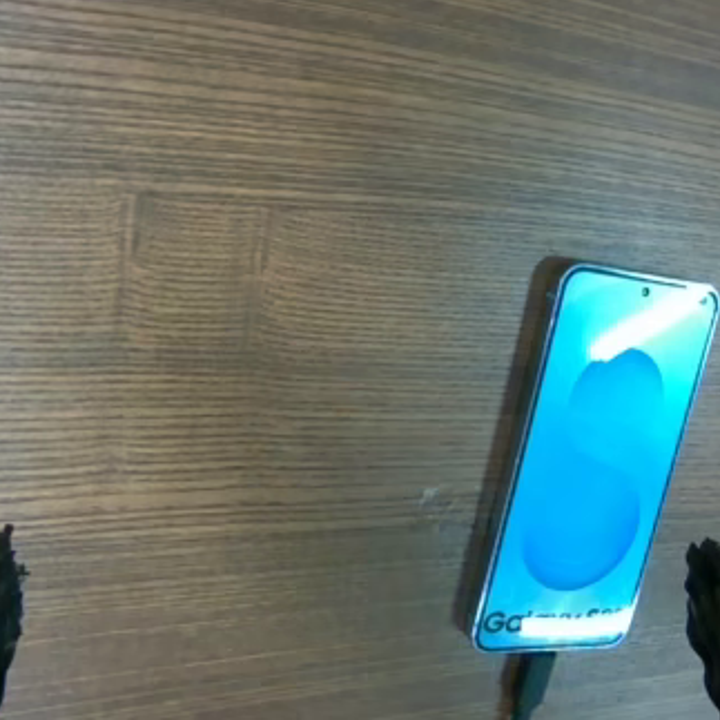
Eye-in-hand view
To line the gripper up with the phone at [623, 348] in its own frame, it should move 3.5 inches right and 1.9 inches down.
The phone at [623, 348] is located 7.2 inches from the end effector's fingertips.
